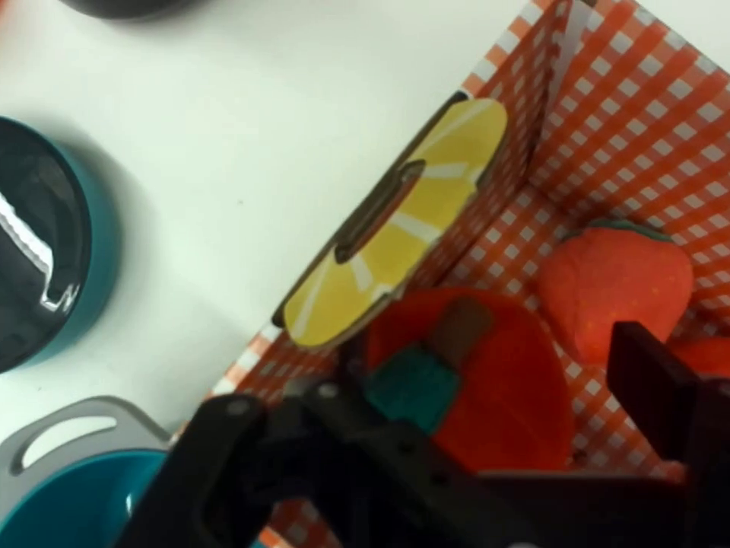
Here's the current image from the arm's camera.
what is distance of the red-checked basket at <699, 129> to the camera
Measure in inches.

6.3 inches or so.

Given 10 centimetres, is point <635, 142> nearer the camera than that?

No.

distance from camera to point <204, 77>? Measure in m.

Somewhere near 0.268 metres.

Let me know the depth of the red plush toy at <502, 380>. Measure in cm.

Roughly 17.5 centimetres from the viewpoint.

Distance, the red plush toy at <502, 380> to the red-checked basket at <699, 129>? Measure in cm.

About 9.4 centimetres, straight-line.

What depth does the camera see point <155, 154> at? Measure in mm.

Maybe 267 millimetres.

